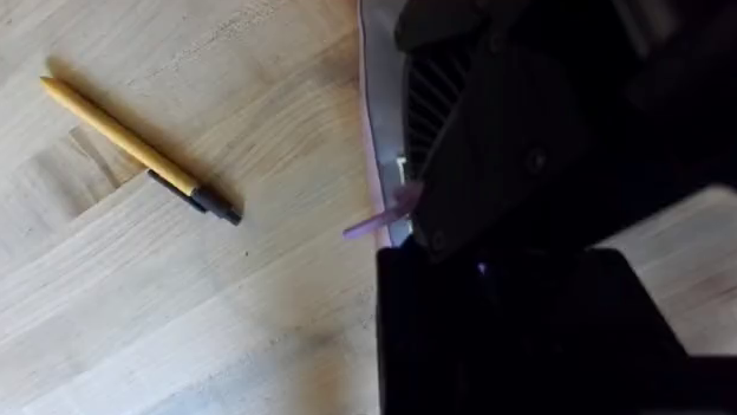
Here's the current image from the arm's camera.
At what distance from the camera does the point at (216, 349) appear? Answer in a sentence. The camera sees the point at (216, 349) at a depth of 29.3 centimeters.
At what distance from the camera does the point at (174, 180) appear? Answer in a sentence. The camera sees the point at (174, 180) at a depth of 26.5 centimeters.
At what distance from the camera does the point at (350, 104) appear? Answer in a sentence. The camera sees the point at (350, 104) at a depth of 25.8 centimeters.
At what distance from the camera does the point at (354, 134) appear? Answer in a sentence. The camera sees the point at (354, 134) at a depth of 26.0 centimeters.
